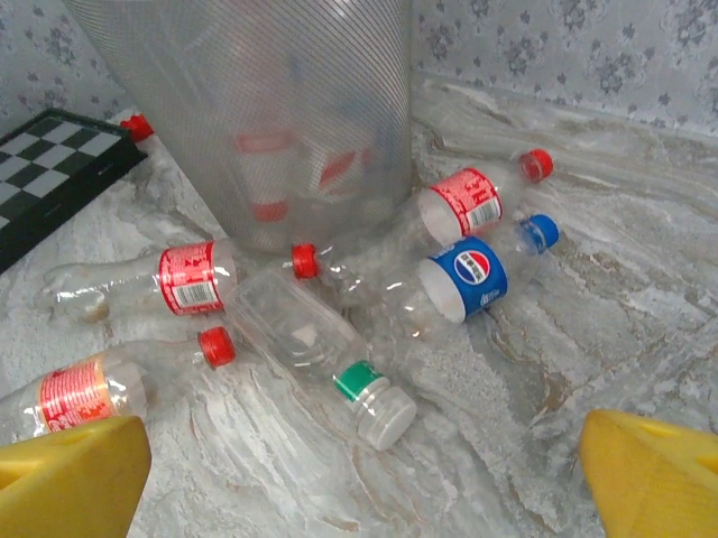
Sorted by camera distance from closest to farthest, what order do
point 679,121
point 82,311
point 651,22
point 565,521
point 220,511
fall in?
point 565,521, point 220,511, point 82,311, point 651,22, point 679,121

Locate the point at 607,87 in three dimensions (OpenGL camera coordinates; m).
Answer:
(0.295, 0.217, -0.519)

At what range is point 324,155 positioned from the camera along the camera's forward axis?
330mm

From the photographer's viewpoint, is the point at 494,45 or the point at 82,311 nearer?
the point at 82,311

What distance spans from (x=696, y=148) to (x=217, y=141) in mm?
478

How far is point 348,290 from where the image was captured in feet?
1.163

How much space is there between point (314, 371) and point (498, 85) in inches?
18.83

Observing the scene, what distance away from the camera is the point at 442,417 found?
0.314 metres

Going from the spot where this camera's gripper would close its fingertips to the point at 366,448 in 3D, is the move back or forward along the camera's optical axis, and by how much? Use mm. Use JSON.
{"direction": "forward", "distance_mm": 214}

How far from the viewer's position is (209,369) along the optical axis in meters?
0.365

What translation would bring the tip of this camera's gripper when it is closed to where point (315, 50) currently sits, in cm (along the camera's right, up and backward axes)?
(-2.8, 16.7, -16.9)

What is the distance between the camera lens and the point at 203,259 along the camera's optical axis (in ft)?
1.187

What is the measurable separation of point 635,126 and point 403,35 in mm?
339

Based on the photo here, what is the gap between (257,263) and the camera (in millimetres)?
396

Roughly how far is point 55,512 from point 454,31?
65.5cm

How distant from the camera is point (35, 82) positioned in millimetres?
625

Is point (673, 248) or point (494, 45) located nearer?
point (673, 248)

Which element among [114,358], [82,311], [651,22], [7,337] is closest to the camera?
[114,358]

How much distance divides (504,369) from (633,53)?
39.8 cm

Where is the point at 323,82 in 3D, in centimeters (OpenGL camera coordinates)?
(-2.4, 12.1, -28.2)

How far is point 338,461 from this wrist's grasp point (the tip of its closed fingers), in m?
0.234

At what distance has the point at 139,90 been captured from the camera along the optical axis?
0.930 feet

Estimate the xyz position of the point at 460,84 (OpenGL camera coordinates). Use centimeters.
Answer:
(13.7, 25.4, -59.8)

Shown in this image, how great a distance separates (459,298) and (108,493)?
269 mm

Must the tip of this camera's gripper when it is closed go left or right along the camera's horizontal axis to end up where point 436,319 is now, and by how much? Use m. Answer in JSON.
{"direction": "right", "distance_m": 0.056}

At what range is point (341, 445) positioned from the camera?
0.312 metres

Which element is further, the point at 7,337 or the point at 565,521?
the point at 7,337
